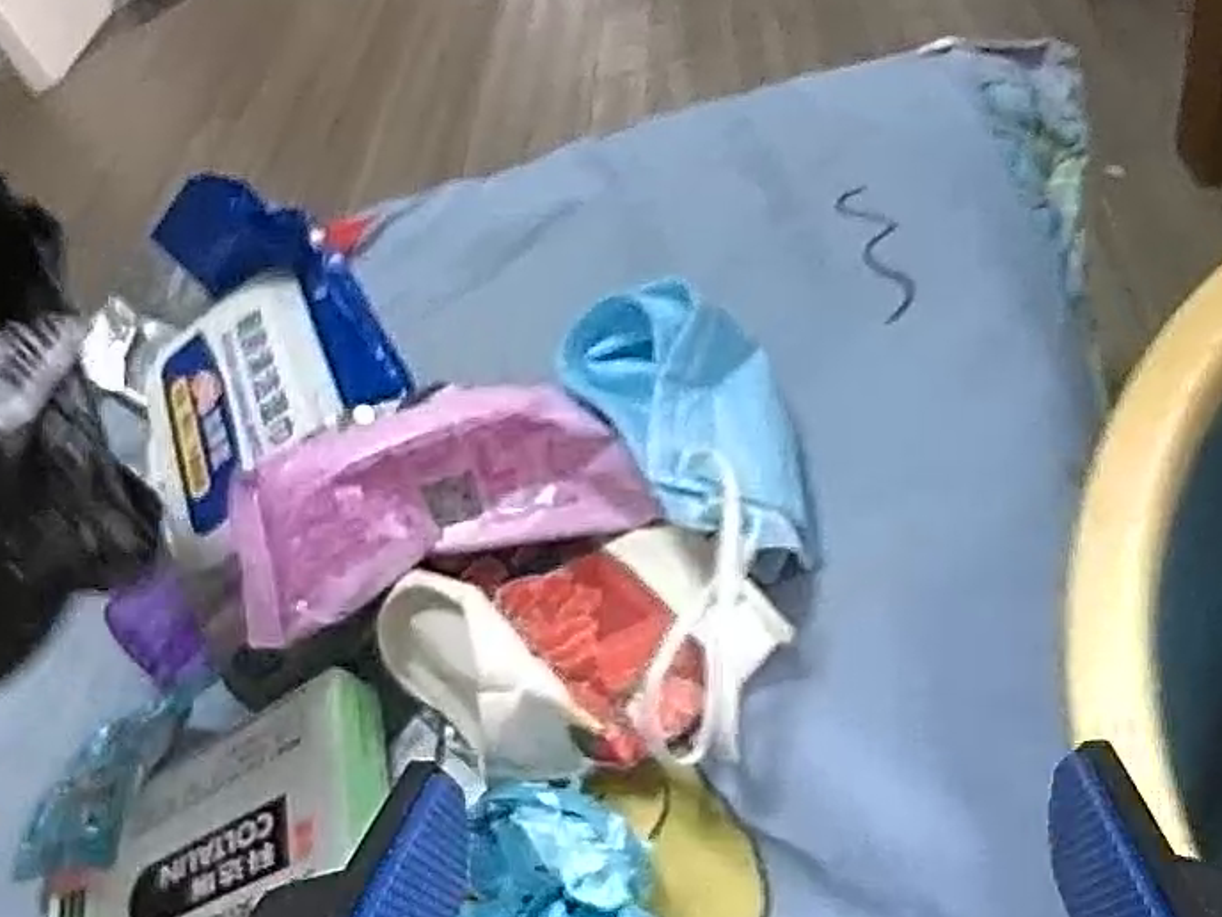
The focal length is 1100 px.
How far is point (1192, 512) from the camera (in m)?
0.227
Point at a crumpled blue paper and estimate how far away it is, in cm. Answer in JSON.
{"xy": [585, 905], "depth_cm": 19.5}
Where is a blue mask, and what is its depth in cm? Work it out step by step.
Position in the image: (695, 390)
Edges: (608, 296), (814, 564)
Apparent size = √((814 - 608)² + (564 - 296)²) = 338 px
True size ≈ 8.3 cm
Depth = focal length × true size / apparent size = 1100 × 8.3 / 338 = 27.0 cm
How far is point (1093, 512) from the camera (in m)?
0.211
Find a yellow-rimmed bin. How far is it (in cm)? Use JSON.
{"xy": [1132, 466], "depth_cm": 21.5}
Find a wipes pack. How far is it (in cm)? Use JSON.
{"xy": [230, 390], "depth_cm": 28.5}
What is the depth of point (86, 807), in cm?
25.5
